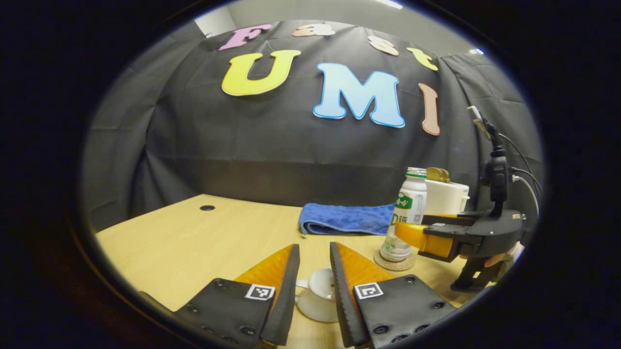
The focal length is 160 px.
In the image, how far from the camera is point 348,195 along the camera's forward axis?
57.3 cm

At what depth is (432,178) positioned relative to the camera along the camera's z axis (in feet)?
1.398

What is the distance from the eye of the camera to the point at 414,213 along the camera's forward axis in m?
0.202

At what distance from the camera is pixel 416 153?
0.546 meters

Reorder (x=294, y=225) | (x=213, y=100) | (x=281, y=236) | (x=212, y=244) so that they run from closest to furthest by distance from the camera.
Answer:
(x=212, y=244), (x=281, y=236), (x=294, y=225), (x=213, y=100)

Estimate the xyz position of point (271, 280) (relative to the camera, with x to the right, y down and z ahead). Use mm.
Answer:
(-26, 78, 77)

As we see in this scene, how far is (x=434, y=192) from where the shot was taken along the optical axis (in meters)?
0.393

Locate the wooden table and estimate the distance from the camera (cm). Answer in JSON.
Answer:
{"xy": [194, 242], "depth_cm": 23.3}

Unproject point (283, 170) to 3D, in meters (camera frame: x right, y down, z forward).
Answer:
(-0.100, -0.023, 0.557)

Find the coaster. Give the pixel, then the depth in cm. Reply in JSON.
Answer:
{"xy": [393, 265], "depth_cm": 21.0}

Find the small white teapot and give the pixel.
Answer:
(315, 300)

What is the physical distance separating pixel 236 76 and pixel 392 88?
0.697 metres

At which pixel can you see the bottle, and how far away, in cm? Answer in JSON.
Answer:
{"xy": [408, 208], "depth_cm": 20.7}

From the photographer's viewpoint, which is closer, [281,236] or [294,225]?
[281,236]

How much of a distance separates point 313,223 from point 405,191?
0.237 meters

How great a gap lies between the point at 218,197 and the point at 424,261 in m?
0.755

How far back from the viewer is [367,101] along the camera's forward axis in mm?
520

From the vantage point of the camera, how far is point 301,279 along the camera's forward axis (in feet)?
0.636

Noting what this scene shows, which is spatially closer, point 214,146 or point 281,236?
point 281,236

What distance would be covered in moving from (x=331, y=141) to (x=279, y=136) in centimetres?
19.0

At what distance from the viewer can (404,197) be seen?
8.55 inches
